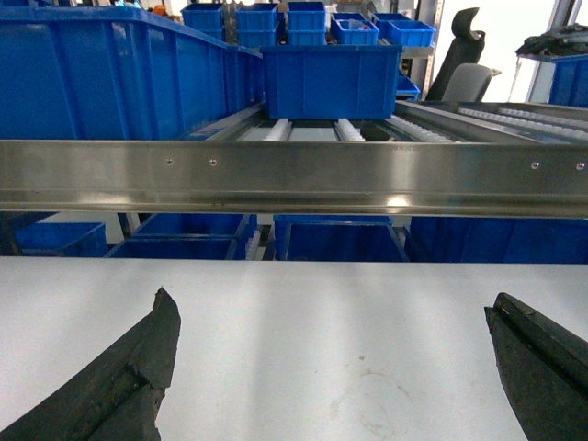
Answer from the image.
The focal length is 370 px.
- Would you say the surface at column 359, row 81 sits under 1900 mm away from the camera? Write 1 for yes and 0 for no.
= 1
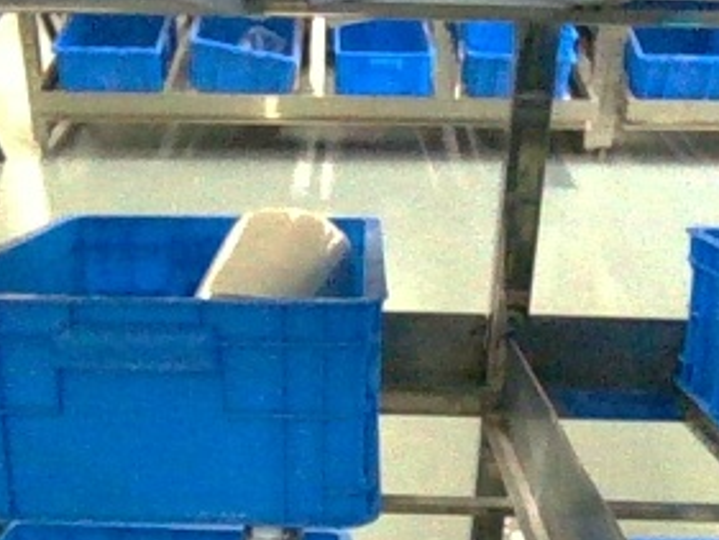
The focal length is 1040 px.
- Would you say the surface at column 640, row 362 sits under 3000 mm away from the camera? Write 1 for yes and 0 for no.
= 1
